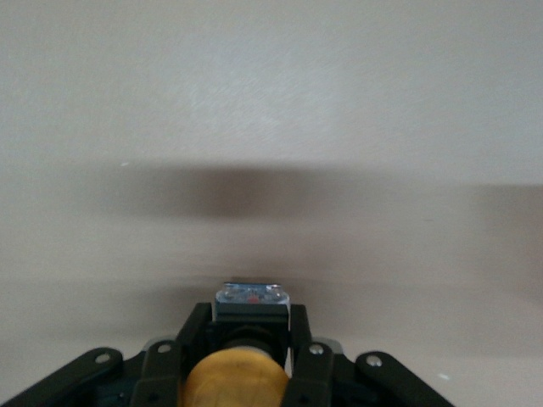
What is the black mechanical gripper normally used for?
Grasping and holding things
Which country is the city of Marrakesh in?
Morocco
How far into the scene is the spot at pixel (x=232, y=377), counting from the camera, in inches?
Estimated at 4.2 inches.
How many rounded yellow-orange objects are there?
Just one
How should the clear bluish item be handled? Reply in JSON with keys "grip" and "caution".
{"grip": "hold gently by its sides", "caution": "avoid scratching or squeezing it hard"}
